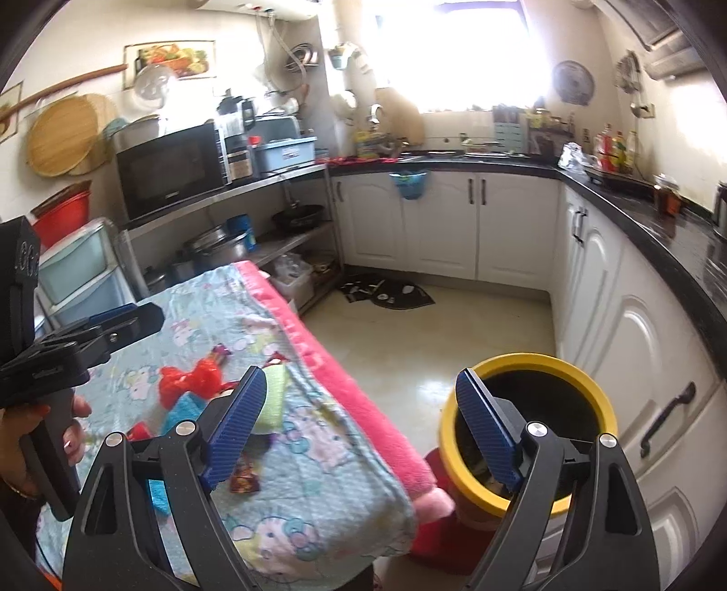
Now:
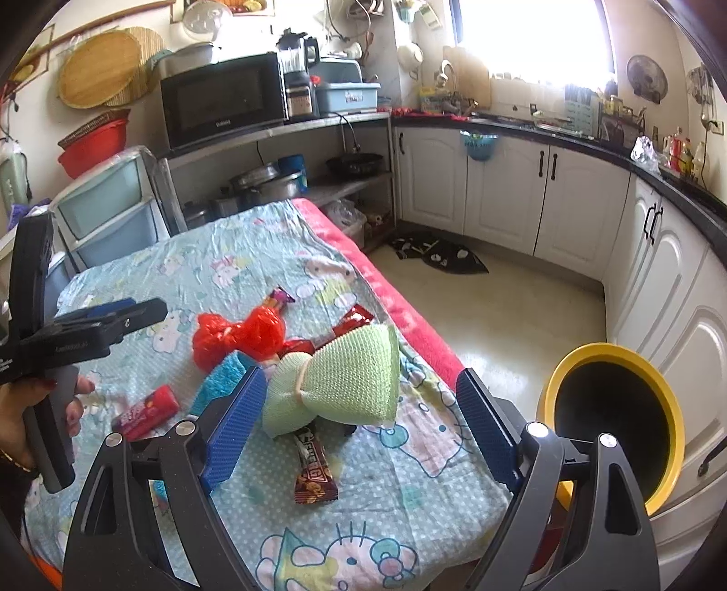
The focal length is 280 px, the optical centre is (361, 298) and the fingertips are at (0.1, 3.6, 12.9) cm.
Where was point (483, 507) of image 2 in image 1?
[368, 495]
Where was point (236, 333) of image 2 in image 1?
[188, 380]
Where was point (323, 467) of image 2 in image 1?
[249, 468]
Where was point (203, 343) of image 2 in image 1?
[165, 389]
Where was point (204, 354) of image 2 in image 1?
[166, 397]
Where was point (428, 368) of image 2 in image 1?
[326, 394]
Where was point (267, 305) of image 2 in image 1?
[211, 358]
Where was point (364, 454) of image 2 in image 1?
[278, 459]
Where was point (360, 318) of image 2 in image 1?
[277, 361]
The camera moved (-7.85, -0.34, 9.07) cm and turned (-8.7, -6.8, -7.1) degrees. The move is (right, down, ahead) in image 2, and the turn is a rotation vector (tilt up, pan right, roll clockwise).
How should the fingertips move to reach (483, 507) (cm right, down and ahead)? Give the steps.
In image 1: (368, 495)
Lens distortion: too large to triangulate
Estimated depth ≈ 15.0 cm
Right of the camera ≈ 9.2 cm
Down from the camera ≈ 15.6 cm
Offset = (right, down, depth) − fingertips = (9.2, 15.6, 15.0) − (0.1, 3.6, 12.9) = (9.1, 12.0, 2.1) cm
Between the fingers? no
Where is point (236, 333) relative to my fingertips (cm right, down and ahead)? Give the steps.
In image 1: (188, 380)
Lens distortion: too large to triangulate
Estimated depth ≈ 26.3 cm
Right of the camera ≈ -12.6 cm
Down from the camera ≈ 3.6 cm
Offset = (right, down, depth) − fingertips = (-12.6, 3.6, 26.3) − (0.1, 3.6, 12.9) = (-12.7, 0.0, 13.4) cm
Between the fingers? no
